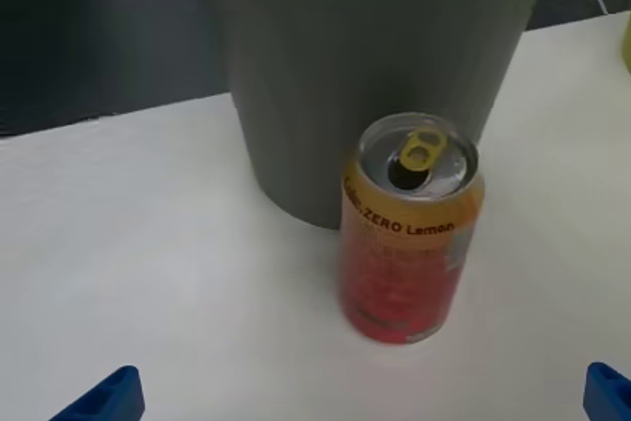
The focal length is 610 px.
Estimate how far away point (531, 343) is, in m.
0.35
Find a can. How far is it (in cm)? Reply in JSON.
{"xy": [409, 204], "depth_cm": 25.1}
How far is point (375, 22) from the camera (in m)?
0.26
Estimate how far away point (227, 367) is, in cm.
32.7
